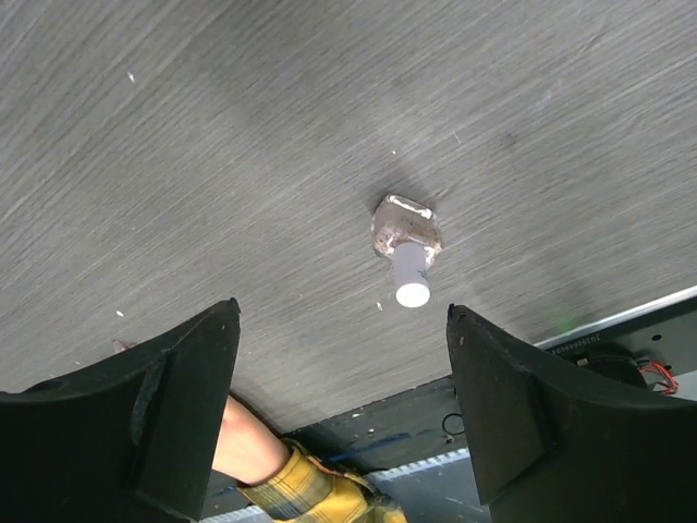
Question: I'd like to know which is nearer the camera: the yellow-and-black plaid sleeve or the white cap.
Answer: The white cap.

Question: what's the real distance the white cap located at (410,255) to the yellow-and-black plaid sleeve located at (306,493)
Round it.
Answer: 11 inches.

